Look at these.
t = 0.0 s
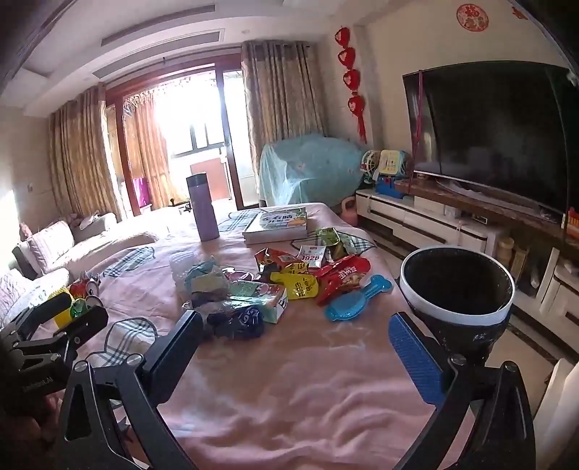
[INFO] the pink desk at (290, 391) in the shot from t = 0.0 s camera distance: 19 cm
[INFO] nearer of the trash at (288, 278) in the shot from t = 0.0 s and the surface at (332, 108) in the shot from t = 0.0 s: the trash at (288, 278) in the shot from t = 0.0 s
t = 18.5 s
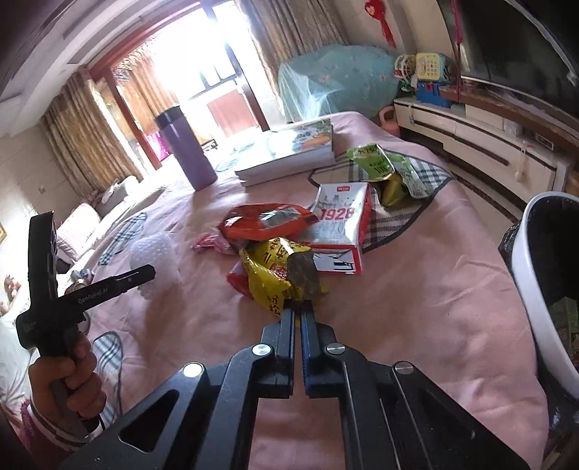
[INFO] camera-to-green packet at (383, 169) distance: 21 cm
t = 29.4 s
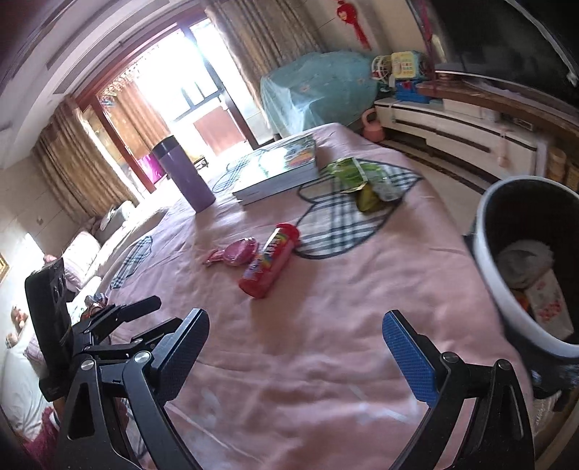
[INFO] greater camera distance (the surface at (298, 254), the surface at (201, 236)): the surface at (201, 236)
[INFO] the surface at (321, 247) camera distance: 25 cm
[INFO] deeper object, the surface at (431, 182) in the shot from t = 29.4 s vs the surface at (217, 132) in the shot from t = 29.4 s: the surface at (217, 132) in the shot from t = 29.4 s
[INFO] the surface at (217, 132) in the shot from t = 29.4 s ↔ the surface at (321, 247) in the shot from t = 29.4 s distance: 367 cm
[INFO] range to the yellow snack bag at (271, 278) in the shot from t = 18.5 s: 13 cm
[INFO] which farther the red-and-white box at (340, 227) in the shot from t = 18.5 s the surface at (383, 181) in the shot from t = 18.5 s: the surface at (383, 181) in the shot from t = 18.5 s
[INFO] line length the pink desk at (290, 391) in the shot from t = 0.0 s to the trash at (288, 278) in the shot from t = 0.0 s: 16 cm
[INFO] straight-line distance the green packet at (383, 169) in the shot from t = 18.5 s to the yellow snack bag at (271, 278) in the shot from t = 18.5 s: 16 cm
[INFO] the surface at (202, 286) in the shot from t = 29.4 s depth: 29 cm
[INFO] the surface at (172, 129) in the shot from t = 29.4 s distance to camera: 289 cm
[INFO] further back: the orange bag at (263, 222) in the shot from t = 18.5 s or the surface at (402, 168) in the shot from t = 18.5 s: the surface at (402, 168) in the shot from t = 18.5 s
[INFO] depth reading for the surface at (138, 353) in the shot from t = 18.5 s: 18 cm
